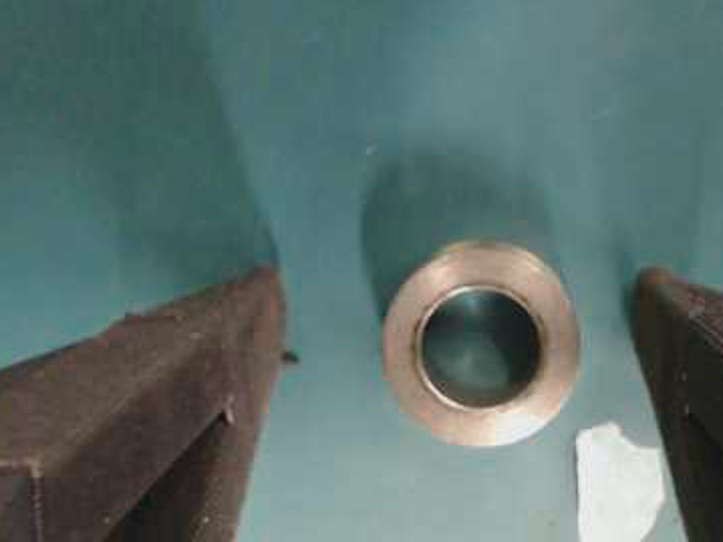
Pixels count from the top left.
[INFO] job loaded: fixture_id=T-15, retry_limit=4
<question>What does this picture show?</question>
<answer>A shiny metal ring-shaped part sits on a blue-green surface between two dark gripper fingers, with a white scrap near the right one.</answer>
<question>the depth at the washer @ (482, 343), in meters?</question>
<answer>Approximately 0.160 m</answer>
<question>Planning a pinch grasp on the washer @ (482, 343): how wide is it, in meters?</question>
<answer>Approximately 0.023 m</answer>
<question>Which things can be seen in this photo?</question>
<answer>Metal ring, two dark gripper fingers, white scrap, blue-green surface</answer>
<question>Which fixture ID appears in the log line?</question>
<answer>The fixture ID in the log line is T-15.</answer>
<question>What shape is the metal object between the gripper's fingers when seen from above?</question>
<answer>A round ring</answer>
